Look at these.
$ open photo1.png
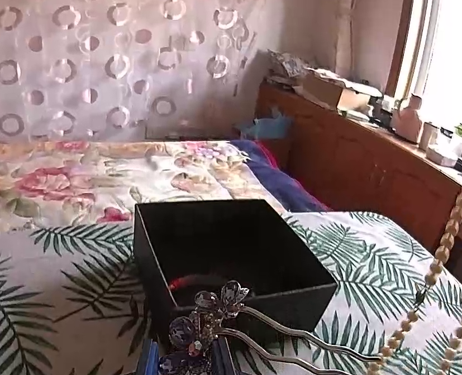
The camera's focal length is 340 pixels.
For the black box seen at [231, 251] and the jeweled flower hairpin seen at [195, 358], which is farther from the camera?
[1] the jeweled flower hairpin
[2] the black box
[2]
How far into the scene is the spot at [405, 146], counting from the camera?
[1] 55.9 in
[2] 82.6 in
[1]
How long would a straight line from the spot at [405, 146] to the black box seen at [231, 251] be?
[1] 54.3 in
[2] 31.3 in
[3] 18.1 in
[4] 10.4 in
[1]
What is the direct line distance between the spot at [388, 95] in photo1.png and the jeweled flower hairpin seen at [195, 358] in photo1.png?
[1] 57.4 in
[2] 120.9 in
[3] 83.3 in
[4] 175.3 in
[3]
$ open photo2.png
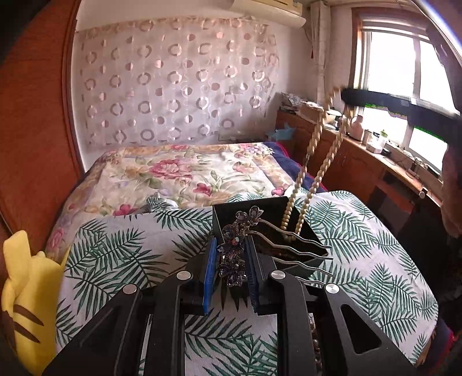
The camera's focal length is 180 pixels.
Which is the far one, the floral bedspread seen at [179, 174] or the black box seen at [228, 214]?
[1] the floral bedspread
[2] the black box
[1]
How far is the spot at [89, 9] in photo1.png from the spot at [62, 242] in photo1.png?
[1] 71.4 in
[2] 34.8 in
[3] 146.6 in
[1]
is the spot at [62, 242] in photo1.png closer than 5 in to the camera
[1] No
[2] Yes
[1]
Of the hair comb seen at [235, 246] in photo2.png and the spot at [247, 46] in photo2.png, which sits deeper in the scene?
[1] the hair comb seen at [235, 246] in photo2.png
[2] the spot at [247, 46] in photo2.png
[2]
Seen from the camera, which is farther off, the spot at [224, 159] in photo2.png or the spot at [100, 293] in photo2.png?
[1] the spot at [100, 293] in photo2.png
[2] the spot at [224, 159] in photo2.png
[2]
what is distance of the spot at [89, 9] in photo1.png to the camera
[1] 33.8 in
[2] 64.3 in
[2]
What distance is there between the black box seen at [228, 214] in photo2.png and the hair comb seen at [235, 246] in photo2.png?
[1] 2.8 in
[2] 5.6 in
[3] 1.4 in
[2]
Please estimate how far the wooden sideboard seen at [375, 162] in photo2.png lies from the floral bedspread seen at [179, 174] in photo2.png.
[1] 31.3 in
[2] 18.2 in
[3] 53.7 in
[3]
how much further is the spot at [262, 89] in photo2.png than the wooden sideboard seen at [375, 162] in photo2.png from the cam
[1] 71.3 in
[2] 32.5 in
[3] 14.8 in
[2]
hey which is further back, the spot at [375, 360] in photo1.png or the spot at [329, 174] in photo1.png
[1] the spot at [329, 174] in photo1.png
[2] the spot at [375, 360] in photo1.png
[1]
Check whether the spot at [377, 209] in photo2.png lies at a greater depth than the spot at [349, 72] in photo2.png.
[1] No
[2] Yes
[1]
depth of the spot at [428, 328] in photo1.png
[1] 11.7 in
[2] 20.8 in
[1]
